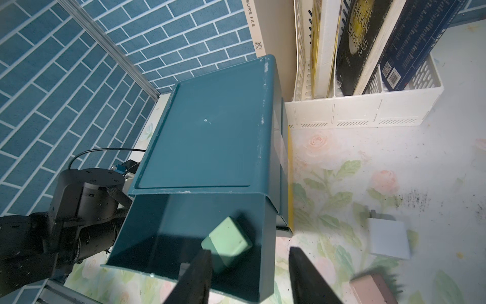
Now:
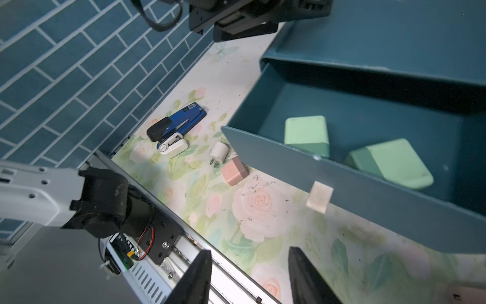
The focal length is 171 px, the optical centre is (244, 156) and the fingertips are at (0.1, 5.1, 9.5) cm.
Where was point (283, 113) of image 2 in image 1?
[172, 220]
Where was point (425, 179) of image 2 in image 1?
[241, 245]
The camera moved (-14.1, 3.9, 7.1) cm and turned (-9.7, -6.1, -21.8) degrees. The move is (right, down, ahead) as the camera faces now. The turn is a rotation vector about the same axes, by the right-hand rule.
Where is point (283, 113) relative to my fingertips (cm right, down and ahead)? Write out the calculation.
In image 1: (172, 220)
Lens distortion: small
With the camera's turn undone = (172, 220) rotated by (9.7, 6.1, 21.8) degrees = (182, 162)
Disparity in x = 182 - 283 = -101 px
Pixels from centre = 182 - 244 = -62 px
Depth = (focal length * move right - pixels from centre * move ahead) / disparity = (171 * (-14.1) - (-62) * 7.1) / (-101) = (-2411.1 - (-440.2)) / (-101) = -1970.9 / (-101) = 19.5 cm
Right of the camera ~ 4.5 cm
Down from the camera ~ -4.6 cm
From the fingertips = (right, down, depth) - fingertips = (4.5, -4.6, 19.5) - (0.1, 5.1, 9.5) = (4.4, -9.7, 10.0) cm
Between the fingers? no
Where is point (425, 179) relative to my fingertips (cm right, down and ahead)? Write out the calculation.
In image 1: (241, 245)
Lens distortion: small
With the camera's turn undone = (241, 245) rotated by (9.7, 6.1, 21.8) degrees = (233, 208)
Disparity in x = 233 - 425 = -192 px
Pixels from centre = 233 - 244 = -11 px
Depth = (focal length * move right - pixels from centre * move ahead) / disparity = (171 * (-14.1) - (-11) * 7.1) / (-192) = (-2411.1 - (-78.1)) / (-192) = -2333 / (-192) = 12.2 cm
Right of the camera ~ 13.0 cm
Down from the camera ~ 1.5 cm
From the fingertips = (right, down, depth) - fingertips = (13.0, 1.5, 12.2) - (0.1, 5.1, 9.5) = (12.9, -3.6, 2.7) cm
Between the fingers? no
